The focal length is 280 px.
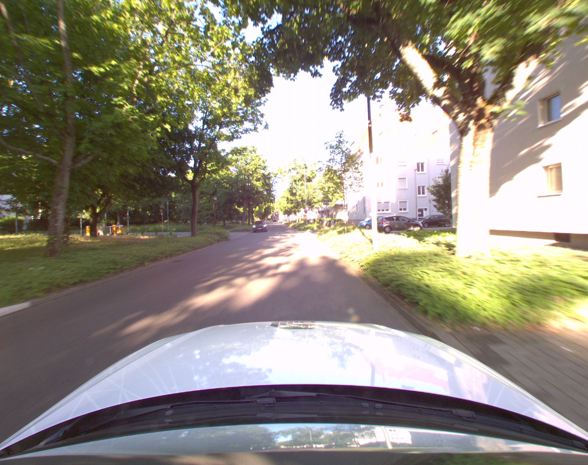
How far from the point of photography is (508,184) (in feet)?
42.0

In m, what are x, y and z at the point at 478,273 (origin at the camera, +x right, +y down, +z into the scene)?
(2.63, 0.57, 4.05)

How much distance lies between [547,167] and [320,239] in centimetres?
1136

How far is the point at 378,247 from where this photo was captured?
7.81m

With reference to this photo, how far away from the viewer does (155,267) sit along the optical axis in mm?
10314

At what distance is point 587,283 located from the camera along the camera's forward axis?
146 inches

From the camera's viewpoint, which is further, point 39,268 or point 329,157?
point 329,157

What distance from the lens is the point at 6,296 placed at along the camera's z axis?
17.7 feet

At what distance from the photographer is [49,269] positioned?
23.1ft

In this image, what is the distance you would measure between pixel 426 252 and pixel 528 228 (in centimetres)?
961

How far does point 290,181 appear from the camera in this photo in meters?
52.0

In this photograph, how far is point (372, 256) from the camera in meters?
7.43

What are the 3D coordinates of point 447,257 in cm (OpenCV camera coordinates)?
(284, 45, 521)

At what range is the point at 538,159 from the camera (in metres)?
11.2

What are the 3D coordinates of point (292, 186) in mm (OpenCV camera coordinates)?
(-331, -8758, 52642)

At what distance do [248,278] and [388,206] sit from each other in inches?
1289

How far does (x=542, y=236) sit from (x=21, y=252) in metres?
22.6

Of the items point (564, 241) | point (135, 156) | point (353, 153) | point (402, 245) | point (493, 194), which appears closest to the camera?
point (402, 245)

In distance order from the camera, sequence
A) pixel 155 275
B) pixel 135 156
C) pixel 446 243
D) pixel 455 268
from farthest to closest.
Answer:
pixel 135 156 → pixel 155 275 → pixel 446 243 → pixel 455 268

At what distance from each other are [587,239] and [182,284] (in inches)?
530

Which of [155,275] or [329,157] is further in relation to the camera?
[329,157]

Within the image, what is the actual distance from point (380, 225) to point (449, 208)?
5.90 meters

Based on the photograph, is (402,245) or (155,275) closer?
(402,245)
